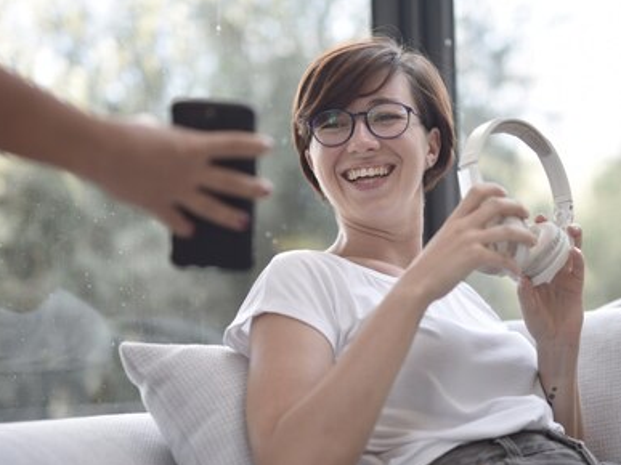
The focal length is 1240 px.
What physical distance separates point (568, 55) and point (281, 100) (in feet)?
1.99

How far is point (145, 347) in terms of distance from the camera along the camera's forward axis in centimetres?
169

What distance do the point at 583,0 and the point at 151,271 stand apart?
3.47 ft

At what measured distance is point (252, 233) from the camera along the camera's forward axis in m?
0.90

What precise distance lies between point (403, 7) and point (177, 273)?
0.86m

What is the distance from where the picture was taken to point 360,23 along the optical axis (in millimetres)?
2701

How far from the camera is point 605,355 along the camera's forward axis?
189 centimetres

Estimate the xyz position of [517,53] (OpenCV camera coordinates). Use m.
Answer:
(0.44, -0.38, 2.64)

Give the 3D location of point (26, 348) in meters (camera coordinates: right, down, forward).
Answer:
(-0.47, 0.19, 2.08)

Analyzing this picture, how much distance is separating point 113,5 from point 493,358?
99cm

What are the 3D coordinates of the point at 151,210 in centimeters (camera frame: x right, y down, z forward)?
(-11, -2, 88)

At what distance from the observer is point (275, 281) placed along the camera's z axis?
1602 millimetres

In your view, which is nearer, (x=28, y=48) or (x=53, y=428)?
(x=53, y=428)

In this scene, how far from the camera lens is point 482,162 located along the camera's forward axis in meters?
2.63

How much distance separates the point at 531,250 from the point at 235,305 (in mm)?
970

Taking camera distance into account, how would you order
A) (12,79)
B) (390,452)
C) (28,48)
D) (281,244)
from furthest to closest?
(281,244) > (28,48) > (390,452) > (12,79)

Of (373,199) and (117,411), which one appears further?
(117,411)

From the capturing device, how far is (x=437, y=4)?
2728 mm

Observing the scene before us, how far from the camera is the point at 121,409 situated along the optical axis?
2.23 metres

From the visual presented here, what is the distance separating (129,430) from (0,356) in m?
0.46

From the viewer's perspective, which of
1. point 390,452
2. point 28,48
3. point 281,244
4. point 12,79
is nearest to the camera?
point 12,79

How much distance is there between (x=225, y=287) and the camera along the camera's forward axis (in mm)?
2413

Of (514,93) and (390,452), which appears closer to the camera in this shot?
(390,452)
